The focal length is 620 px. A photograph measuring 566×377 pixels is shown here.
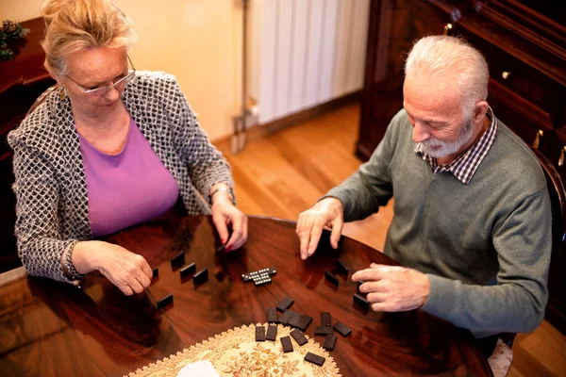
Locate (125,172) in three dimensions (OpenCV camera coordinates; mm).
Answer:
(-479, -50, 1893)

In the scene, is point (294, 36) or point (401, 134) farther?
point (294, 36)

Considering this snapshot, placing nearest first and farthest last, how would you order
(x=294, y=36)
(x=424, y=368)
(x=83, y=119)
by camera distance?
(x=424, y=368), (x=83, y=119), (x=294, y=36)

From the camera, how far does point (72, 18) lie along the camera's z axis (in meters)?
1.59

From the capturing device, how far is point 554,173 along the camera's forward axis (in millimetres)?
1610

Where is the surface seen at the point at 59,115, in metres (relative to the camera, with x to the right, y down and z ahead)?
(-0.64, -0.21, 1.79)

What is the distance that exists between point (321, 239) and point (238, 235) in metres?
0.24

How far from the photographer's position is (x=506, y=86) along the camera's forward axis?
8.22 feet

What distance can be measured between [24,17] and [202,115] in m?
1.17

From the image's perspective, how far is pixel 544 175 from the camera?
1608mm

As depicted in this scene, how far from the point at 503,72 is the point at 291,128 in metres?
1.58

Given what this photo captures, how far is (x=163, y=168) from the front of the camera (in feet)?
6.46

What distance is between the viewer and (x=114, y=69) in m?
1.66

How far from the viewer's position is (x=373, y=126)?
3371mm

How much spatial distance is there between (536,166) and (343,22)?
2093mm

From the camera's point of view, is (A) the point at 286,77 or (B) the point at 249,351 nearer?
(B) the point at 249,351

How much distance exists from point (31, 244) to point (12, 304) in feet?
0.59

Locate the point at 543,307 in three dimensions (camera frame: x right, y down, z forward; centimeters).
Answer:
(64, 29, 153)

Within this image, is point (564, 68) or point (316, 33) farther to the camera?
point (316, 33)

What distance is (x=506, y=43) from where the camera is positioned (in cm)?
242

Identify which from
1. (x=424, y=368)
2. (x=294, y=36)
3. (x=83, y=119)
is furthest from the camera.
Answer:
(x=294, y=36)

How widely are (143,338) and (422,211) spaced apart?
854 mm

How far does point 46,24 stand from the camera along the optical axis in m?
1.64
